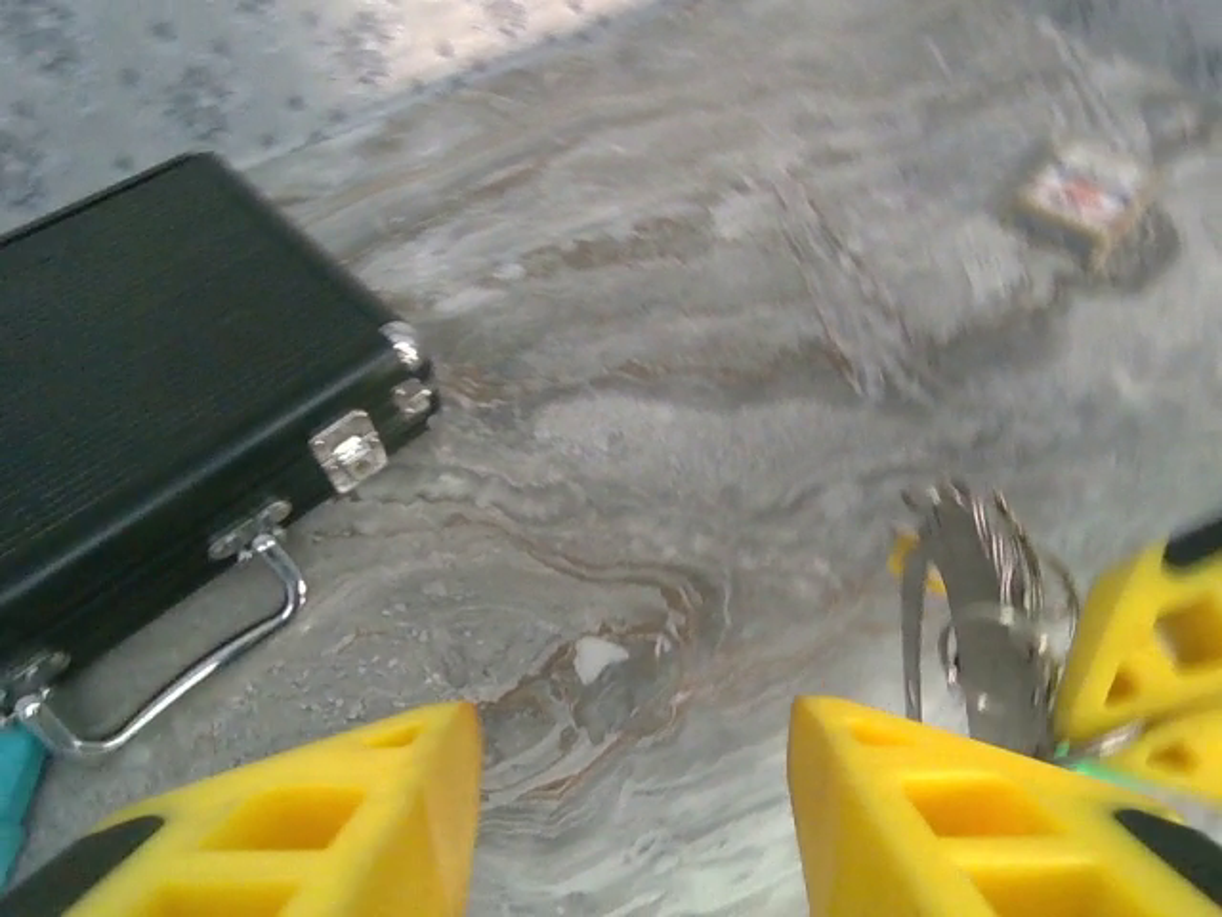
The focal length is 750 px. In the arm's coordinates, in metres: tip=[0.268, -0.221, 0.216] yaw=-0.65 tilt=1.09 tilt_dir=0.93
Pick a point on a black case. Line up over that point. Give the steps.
Black case: pixel (184, 342)
Where the gripper would land: below the image
Gap right in the image ≈ -0.192 m
Gap up in the image ≈ 0.202 m
Image right, in the arm's axes = (cos(yaw), sin(yaw)) = (cos(-0.65), sin(-0.65)) = (0.796, -0.605)
Image up, in the arm's axes = (-sin(yaw), cos(yaw)) = (0.605, 0.796)
Move = gap right × image right + gap up × image up = -0.192 × (0.796, -0.605) + 0.202 × (0.605, 0.796) = (-0.031, 0.277) m
Goal = tip + move = (0.268, -0.221) + (-0.031, 0.277) = (0.237, 0.056) m
Length of the move = √((-0.031)² + 0.277²) = 0.279 m
Lined up to begin with (within 0.02 m)? 0.279 ≥ 0.02, so no
